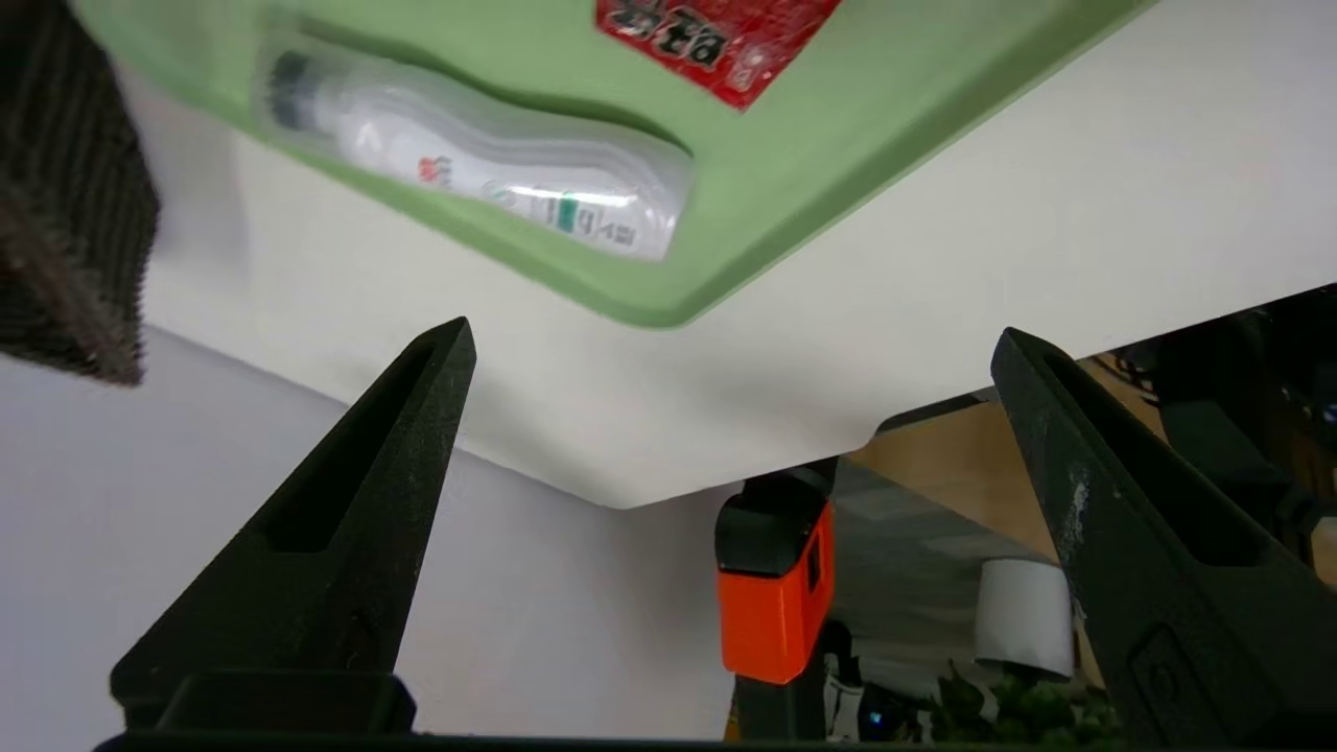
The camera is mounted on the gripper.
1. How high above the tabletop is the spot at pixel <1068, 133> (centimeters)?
0.0 centimeters
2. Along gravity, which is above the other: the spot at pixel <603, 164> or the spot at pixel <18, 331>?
the spot at pixel <18, 331>
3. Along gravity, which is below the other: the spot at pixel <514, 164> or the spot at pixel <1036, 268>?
the spot at pixel <1036, 268>
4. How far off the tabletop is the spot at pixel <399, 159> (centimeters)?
4.0 centimeters
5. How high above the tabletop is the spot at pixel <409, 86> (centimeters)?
2.3 centimeters
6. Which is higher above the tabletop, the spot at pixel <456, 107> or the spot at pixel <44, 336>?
the spot at pixel <44, 336>
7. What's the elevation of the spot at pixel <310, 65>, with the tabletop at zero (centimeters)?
2.4 centimeters
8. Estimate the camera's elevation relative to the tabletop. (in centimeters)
17.9 centimeters
